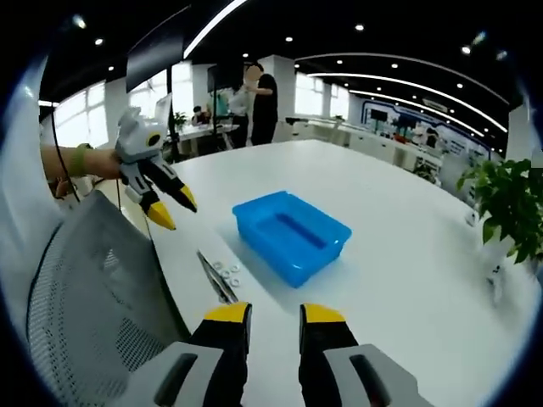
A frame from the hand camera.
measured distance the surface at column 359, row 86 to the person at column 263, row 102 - 5218 millimeters
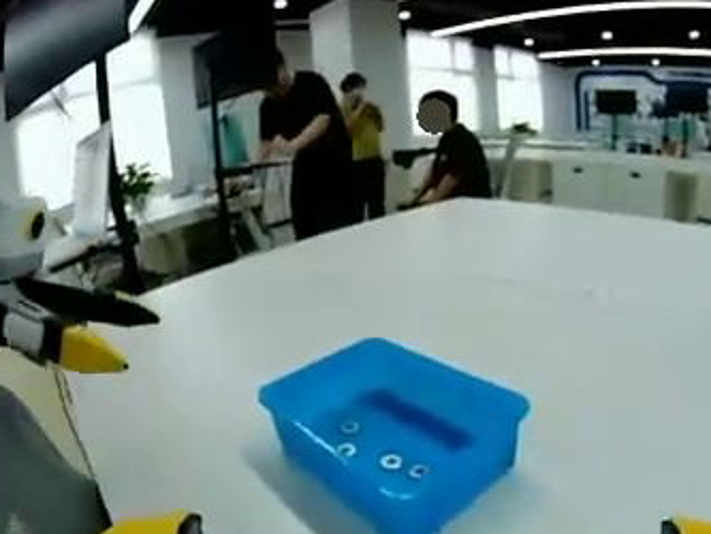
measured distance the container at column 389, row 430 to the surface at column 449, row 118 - 2266 millimeters
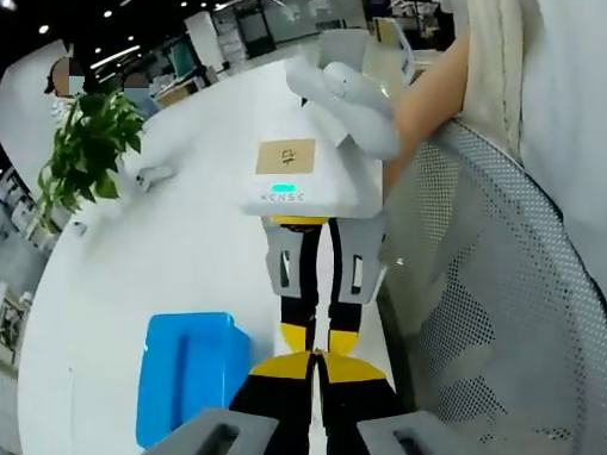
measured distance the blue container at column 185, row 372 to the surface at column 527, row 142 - 402 millimeters
